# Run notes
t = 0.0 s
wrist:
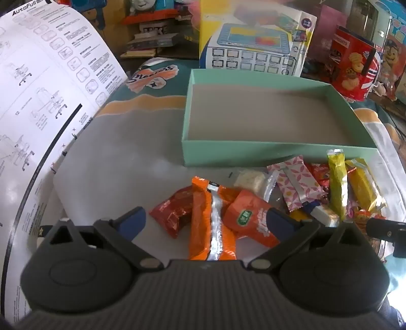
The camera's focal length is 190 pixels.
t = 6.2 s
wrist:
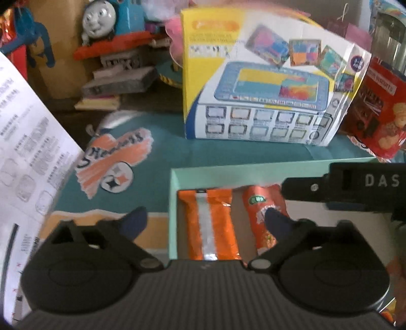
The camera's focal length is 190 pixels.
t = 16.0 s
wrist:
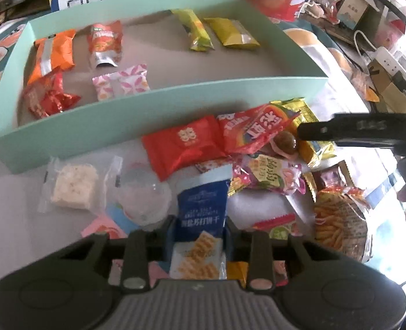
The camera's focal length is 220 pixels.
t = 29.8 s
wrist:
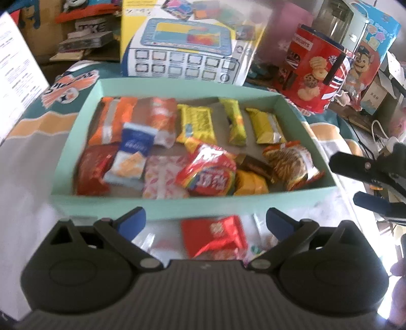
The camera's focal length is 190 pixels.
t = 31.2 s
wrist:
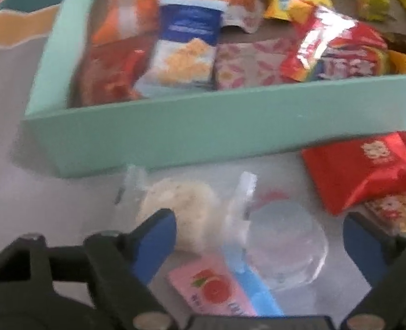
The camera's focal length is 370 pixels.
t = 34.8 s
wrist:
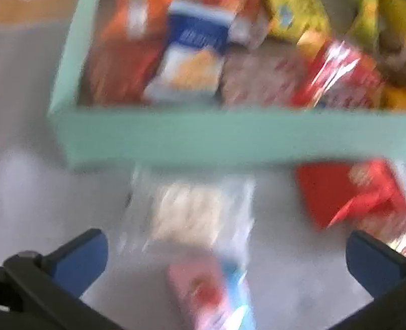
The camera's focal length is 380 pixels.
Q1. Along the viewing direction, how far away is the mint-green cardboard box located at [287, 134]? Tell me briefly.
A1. 215 mm or so.

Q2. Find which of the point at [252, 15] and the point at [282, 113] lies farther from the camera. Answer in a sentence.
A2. I think the point at [252, 15].

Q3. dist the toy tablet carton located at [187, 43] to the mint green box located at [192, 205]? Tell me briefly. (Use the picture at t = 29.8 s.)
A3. roughly 345 mm

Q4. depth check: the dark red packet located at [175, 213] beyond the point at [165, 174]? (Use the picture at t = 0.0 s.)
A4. no

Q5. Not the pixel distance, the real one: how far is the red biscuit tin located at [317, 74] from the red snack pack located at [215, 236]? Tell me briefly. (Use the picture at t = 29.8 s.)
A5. Somewhere around 453 mm.

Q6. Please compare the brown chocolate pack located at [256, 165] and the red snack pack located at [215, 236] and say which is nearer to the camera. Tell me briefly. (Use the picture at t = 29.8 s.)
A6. The red snack pack.

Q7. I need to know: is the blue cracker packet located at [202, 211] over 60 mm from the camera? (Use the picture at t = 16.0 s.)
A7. yes

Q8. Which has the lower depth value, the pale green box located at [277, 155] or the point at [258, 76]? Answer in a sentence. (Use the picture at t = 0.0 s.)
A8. The closer one is the pale green box located at [277, 155].

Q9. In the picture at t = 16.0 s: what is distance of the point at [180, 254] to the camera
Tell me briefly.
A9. Roughly 121 mm from the viewpoint.

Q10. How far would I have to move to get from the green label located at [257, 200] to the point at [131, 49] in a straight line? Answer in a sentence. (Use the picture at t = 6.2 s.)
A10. I'd say 510 mm.

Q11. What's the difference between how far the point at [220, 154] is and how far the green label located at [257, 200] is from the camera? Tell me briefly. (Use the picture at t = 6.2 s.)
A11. 85 mm.

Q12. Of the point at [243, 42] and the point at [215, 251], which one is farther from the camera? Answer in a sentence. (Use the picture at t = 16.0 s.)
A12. The farther one is the point at [243, 42].

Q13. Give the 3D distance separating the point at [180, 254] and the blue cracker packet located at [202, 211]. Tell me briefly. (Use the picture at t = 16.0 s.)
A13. About 29 mm.

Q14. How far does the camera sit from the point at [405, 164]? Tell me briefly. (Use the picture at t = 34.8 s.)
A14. 260 mm.

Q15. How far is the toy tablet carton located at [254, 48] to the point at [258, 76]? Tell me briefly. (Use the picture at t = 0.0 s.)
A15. About 112 mm apart.

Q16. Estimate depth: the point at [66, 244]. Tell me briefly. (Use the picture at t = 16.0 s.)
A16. 139 mm from the camera.

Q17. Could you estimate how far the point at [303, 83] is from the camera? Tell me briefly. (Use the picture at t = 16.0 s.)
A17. Maybe 225 mm.

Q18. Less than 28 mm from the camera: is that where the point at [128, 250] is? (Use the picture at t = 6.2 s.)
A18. no

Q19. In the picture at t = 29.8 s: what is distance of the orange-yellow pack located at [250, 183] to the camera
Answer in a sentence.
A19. It's 240 mm away.

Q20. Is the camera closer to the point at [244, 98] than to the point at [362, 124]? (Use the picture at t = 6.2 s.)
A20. yes

